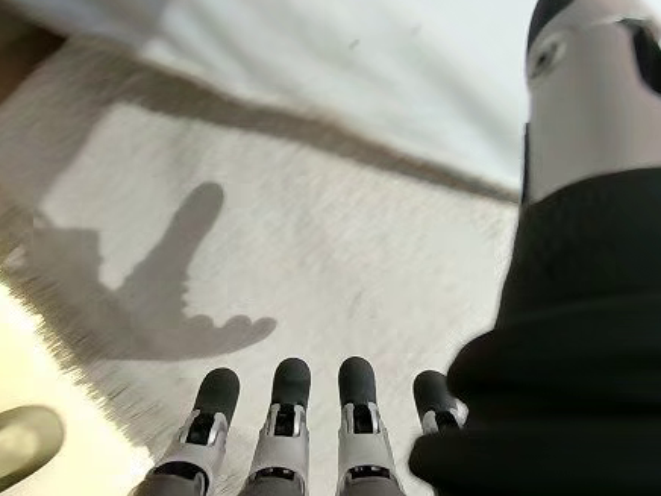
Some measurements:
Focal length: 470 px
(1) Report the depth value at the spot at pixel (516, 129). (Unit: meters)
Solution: Looks like 0.236 meters.
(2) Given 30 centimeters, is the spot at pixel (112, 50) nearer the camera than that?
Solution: yep
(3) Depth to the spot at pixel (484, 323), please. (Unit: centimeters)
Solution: 25.1 centimeters, roughly.
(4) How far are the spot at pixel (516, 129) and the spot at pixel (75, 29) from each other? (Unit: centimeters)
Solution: Around 23.1 centimeters, point to point.
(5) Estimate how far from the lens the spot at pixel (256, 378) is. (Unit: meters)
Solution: The camera is 0.252 meters from the spot at pixel (256, 378).
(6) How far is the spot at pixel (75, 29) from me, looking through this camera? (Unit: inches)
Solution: The depth is 9.6 inches.
